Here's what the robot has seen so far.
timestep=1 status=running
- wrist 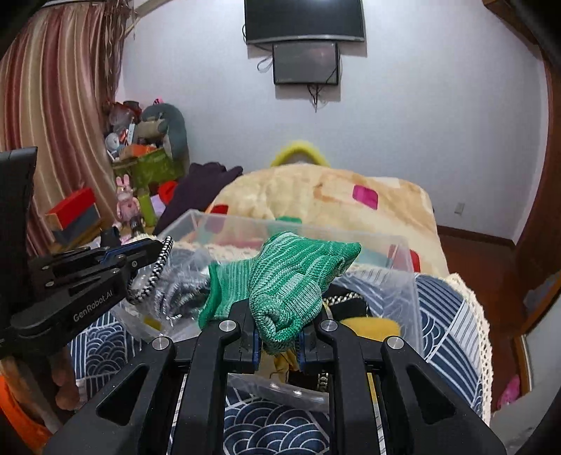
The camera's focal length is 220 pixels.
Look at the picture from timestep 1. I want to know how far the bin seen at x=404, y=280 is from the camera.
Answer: 0.16 m or so.
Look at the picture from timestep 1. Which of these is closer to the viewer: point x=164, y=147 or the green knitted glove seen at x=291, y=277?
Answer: The green knitted glove seen at x=291, y=277, it seems.
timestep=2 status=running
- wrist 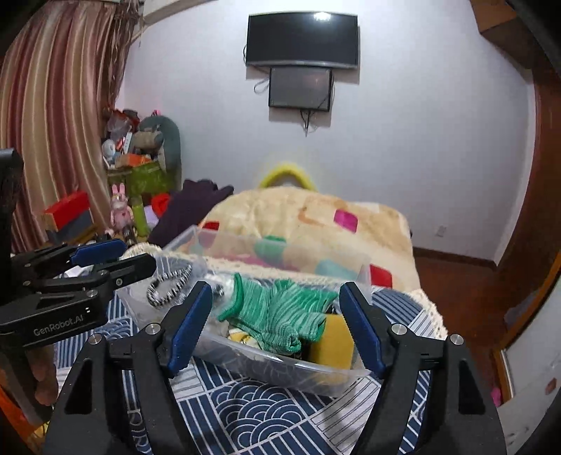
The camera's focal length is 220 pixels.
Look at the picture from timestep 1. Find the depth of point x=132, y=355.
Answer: Estimated at 0.17 m.
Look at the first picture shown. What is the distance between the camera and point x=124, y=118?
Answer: The depth is 1.31 m.
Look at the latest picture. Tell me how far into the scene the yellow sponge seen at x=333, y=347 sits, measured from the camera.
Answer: Roughly 0.16 m from the viewpoint.
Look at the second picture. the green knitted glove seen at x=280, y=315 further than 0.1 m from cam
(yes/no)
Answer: Yes
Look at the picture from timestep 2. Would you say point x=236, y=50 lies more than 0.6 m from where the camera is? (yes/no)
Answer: Yes
